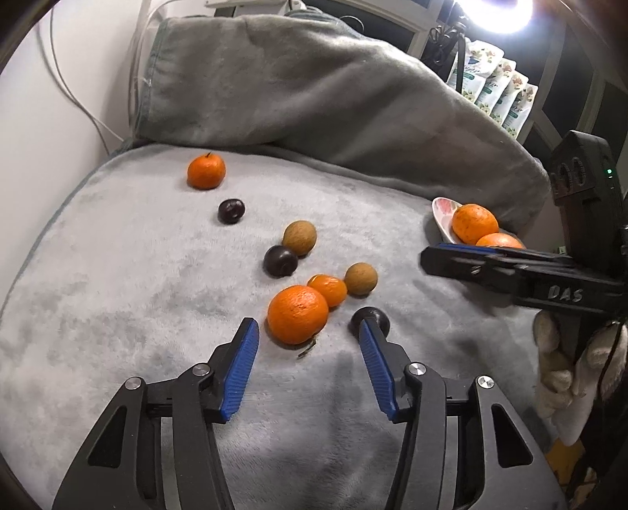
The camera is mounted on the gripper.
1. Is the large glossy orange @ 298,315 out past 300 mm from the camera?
no
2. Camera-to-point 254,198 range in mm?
233 mm
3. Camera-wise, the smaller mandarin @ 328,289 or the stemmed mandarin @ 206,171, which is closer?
the smaller mandarin
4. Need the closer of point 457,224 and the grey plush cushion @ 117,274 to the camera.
the grey plush cushion @ 117,274
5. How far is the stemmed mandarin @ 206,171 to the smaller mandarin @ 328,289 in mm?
165 mm
